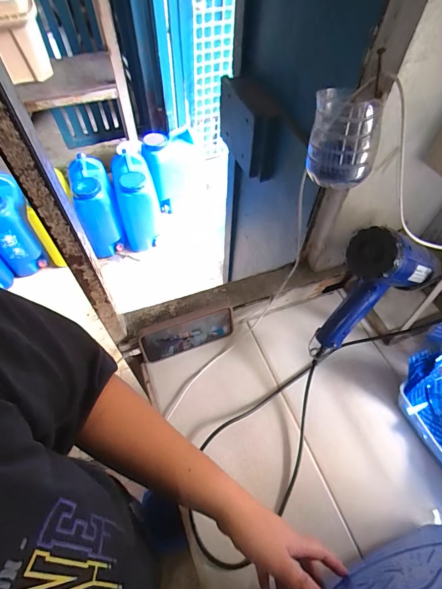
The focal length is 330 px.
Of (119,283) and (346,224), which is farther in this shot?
(119,283)

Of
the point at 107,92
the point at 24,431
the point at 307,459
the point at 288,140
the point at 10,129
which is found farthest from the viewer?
the point at 107,92

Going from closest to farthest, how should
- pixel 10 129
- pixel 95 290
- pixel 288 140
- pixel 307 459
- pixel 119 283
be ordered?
pixel 10 129 → pixel 95 290 → pixel 307 459 → pixel 288 140 → pixel 119 283

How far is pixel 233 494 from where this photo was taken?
0.344 meters

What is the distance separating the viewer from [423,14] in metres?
0.303

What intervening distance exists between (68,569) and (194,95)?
1.973 meters

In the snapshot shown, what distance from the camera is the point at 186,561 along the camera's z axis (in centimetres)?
104.3

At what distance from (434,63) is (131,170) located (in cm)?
139.6

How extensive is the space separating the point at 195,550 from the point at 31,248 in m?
1.456

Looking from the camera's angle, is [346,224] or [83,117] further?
[83,117]

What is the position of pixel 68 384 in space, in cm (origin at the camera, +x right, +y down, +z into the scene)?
(-14.0, 8.3, 30.5)

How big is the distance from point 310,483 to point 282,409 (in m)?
0.109

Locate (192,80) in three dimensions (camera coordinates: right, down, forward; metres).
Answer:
(-0.148, -1.099, 1.705)

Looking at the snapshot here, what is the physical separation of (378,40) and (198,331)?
0.444 metres

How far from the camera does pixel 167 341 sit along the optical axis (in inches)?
21.91

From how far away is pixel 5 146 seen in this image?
249 mm

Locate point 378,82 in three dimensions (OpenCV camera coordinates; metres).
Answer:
(0.170, -0.230, 0.360)

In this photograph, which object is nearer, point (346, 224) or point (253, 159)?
point (346, 224)

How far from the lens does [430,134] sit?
432 mm

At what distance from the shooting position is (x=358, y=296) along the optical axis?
0.490 m

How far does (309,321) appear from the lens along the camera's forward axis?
2.099 feet

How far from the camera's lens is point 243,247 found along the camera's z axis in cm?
97.1

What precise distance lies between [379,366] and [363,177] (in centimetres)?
33.1
